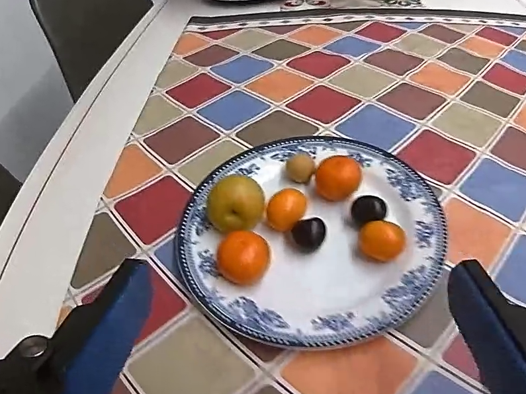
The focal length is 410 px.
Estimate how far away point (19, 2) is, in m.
0.916
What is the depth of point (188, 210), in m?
0.340
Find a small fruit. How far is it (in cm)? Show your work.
Pixel: (244, 254)
Edge pixels: (234, 282), (251, 231)
Apparent size = sqrt((251 - 234)**2 + (282 - 231)**2) = 54 px
Actual size ~ 3.9 cm
Distance from the camera = focal length * actual size / apparent size = 410 * 3.9 / 54 = 29.6 cm
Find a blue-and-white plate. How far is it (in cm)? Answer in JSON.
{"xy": [329, 297], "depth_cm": 28.2}
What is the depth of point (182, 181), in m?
0.390
